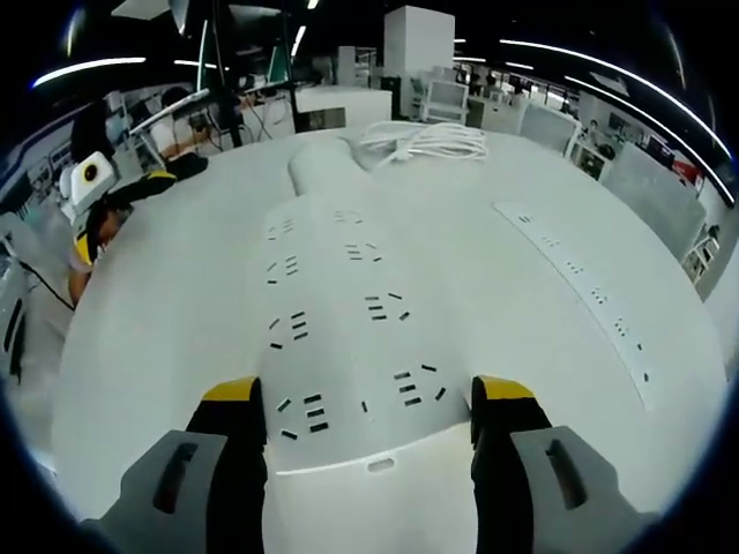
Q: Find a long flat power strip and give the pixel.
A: (346, 323)
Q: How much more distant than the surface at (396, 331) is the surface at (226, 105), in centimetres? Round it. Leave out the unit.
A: 47
